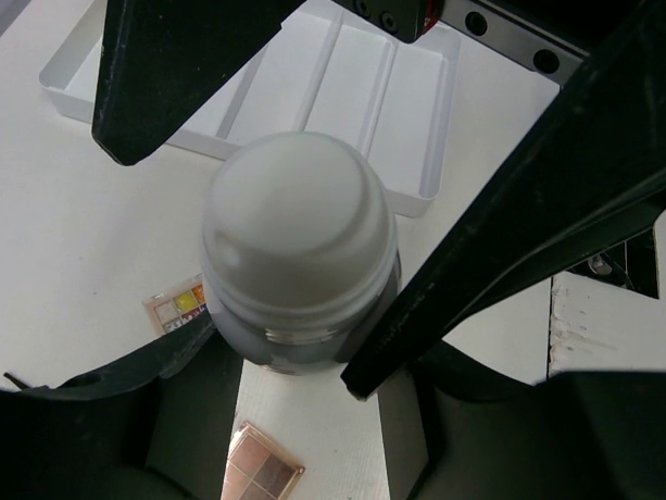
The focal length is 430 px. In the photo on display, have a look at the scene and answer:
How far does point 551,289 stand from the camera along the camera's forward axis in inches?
18.59

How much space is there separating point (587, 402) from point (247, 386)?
1.253 feet

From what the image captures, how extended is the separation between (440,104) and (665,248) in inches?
12.76

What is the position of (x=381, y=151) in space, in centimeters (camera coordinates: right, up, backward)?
(5.8, 11.6, -50.6)

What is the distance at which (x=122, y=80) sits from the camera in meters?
0.093

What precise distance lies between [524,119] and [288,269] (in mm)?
592

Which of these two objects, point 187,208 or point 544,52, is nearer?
point 544,52

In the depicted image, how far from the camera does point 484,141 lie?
1.770 ft

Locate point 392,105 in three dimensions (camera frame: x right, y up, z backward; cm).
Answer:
(7.5, 18.1, -53.6)

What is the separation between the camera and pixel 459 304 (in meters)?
0.074

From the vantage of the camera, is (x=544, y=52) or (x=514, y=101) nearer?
(x=544, y=52)

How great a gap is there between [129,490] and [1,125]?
53.2 cm

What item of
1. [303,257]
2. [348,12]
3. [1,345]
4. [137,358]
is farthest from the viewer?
[348,12]

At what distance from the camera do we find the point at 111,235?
0.420m

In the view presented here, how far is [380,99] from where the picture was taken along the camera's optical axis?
53.6 cm

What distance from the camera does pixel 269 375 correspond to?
39.2 centimetres

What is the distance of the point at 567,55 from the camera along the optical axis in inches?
3.73
